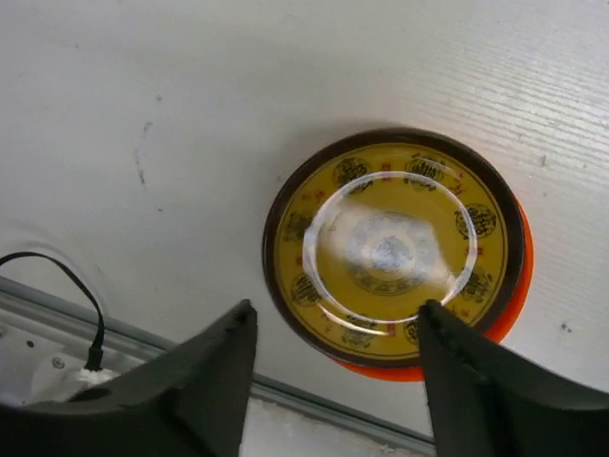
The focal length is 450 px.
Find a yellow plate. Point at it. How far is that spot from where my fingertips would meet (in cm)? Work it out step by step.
Where the fingertips would meet: pixel (335, 309), depth ≈ 14.9 cm
Yellow plate: pixel (402, 218), depth ≈ 24.5 cm
Ahead = object depth - fingertip depth = 24.5 - 14.9 = 9.6 cm
Right of the fingertips ≈ 3.5 cm
Down from the fingertips ≈ -3.4 cm
Distance = √(ahead² + right² + down²) = √(9.6² + 3.5² + (-3.4)²) = 10.8 cm
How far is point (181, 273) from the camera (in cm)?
31.4
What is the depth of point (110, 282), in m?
0.324
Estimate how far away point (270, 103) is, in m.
0.271
